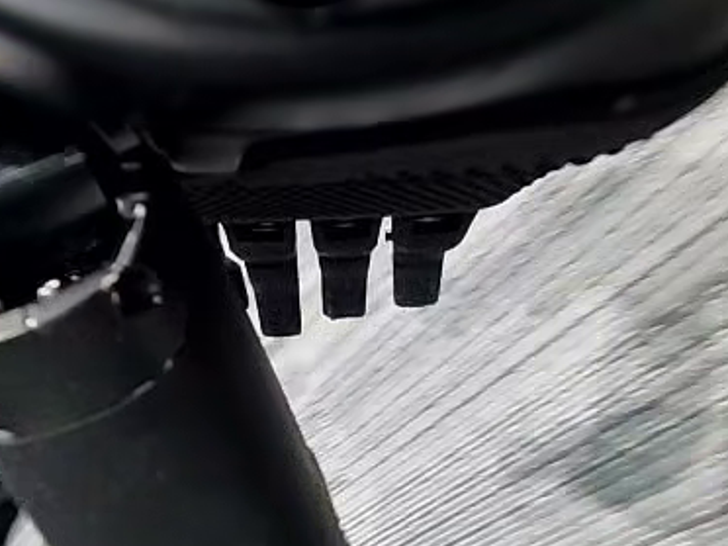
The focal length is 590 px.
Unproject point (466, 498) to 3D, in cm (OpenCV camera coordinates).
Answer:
(4.1, 9.2, 24.1)

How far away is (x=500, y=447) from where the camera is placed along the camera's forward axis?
0.780 feet

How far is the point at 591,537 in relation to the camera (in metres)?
0.207

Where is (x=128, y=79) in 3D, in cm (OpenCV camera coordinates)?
(-2.0, -1.6, 5.0)

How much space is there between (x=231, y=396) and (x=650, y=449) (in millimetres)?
188

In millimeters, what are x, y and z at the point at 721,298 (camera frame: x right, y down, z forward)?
(110, 9, 205)

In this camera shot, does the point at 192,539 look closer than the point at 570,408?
Yes

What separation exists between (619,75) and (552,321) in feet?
0.626

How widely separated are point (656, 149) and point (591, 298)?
0.054 meters

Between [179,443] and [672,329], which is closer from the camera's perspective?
[179,443]

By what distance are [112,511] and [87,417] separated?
0.035 ft

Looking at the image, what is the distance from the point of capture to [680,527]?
192 millimetres

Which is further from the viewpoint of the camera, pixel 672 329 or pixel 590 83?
pixel 672 329

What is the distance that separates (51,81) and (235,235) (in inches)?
2.29

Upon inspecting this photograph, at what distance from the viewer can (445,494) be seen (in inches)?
9.75

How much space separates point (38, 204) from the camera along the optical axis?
0.053 metres

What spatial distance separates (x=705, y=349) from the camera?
0.204 meters

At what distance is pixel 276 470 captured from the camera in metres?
0.059

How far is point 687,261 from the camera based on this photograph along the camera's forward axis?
0.705ft

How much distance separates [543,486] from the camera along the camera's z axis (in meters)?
0.223

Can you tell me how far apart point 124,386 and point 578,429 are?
202mm
